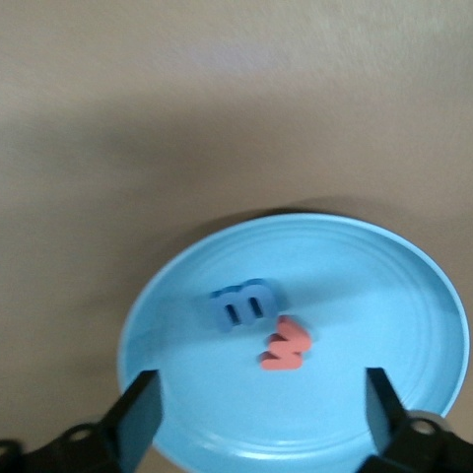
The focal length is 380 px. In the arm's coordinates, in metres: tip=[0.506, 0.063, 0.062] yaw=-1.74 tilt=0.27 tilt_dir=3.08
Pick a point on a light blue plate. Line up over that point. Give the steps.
Light blue plate: at (375, 303)
Where the gripper would land: (265, 305)
Error right in the image ≈ 0.065 m
Error up in the image ≈ -0.003 m
Image right, in the arm's axes = (cos(yaw), sin(yaw)) = (cos(-1.74), sin(-1.74)) = (-0.168, -0.986)
Image up, in the arm's axes = (-sin(yaw), cos(yaw)) = (0.986, -0.168)
Move = error right × image right + error up × image up = 0.065 × (-0.168, -0.986) + (-0.003) × (0.986, -0.168) = (-0.014, -0.064) m
Goal = tip + move = (0.506, 0.063) + (-0.014, -0.064) = (0.492, -0.001) m
Distance to move = √((-0.014)² + (-0.064)²) = 0.066 m
Lined up already (within 0.02 m)? 0.066 ≥ 0.02, so no
